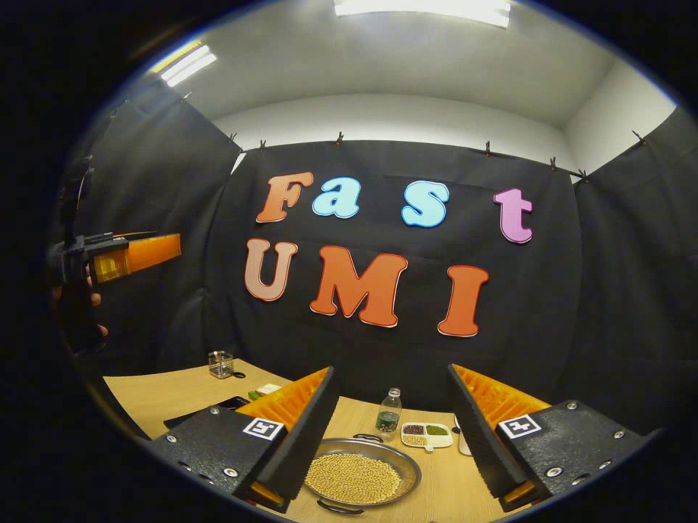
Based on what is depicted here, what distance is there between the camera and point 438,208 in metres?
0.787

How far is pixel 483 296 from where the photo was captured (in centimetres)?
70.3

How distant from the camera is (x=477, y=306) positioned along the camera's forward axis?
2.306 ft

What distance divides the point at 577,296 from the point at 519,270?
0.995 feet

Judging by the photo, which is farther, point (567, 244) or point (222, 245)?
point (222, 245)

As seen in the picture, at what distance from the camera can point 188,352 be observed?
83.3 centimetres

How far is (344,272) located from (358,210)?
263mm

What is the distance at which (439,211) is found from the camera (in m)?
0.784

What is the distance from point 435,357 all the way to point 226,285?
36.54 inches

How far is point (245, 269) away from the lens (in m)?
0.983

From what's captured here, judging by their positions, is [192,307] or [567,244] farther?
[192,307]

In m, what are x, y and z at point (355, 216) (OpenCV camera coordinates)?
(0.023, -0.191, 0.871)

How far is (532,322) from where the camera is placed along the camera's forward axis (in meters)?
0.633

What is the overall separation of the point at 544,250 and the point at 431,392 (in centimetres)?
72.8

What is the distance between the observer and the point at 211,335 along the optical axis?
0.906 meters

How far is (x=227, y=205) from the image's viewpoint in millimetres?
1050

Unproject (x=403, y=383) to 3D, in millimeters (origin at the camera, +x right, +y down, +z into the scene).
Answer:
(184, 491, 731)

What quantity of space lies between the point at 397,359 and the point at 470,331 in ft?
0.912

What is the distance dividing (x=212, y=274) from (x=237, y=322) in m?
0.276

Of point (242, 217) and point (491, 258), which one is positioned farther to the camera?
point (242, 217)

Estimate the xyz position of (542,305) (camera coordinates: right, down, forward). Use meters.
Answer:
(0.679, 0.161, 0.631)
